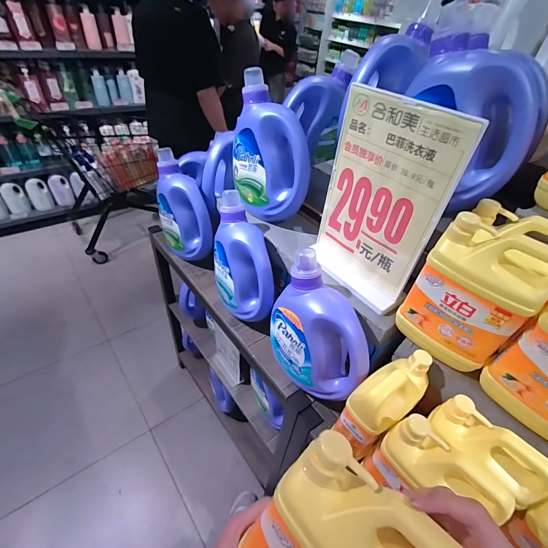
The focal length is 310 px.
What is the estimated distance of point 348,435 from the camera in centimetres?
50.0

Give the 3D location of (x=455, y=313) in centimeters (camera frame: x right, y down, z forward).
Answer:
(26.2, 5.9, 44.0)

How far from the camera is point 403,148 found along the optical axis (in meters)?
0.467

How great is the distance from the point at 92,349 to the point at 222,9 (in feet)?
6.567

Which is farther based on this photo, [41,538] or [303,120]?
[41,538]

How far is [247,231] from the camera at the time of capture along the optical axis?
0.684 m

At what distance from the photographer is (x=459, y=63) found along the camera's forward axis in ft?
1.645

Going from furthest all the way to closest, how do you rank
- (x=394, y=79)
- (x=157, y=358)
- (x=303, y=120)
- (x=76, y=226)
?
(x=76, y=226), (x=157, y=358), (x=303, y=120), (x=394, y=79)

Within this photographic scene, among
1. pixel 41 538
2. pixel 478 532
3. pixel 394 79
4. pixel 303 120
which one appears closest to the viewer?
pixel 478 532

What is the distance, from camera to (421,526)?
207 mm

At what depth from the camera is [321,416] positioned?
618mm

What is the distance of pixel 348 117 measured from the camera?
1.721 feet

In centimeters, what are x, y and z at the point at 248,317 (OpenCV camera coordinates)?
(-6.3, 10.7, 73.3)

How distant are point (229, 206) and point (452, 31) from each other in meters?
0.494

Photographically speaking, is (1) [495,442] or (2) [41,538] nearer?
(1) [495,442]

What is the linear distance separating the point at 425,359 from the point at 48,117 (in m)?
2.771

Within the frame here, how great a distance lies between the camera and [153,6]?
1.406 meters

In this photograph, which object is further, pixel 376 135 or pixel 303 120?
pixel 303 120

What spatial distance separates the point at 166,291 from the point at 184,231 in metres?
0.476

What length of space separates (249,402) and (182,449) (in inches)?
23.66

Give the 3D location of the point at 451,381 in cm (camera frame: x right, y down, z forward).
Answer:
(29.2, 17.9, 49.5)

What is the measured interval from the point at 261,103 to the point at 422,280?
0.501 m

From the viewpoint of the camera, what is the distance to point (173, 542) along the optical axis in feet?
3.635
